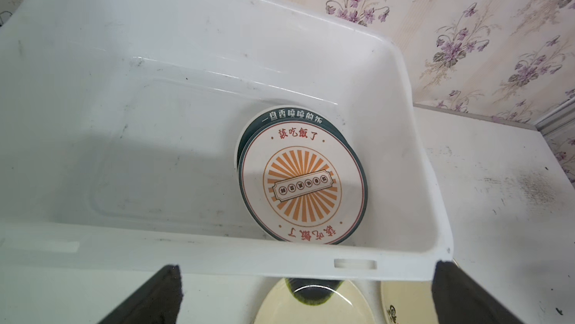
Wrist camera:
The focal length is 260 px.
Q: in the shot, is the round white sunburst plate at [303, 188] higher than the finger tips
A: yes
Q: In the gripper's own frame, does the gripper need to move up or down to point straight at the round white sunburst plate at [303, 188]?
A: down
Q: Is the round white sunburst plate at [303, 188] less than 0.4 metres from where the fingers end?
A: yes
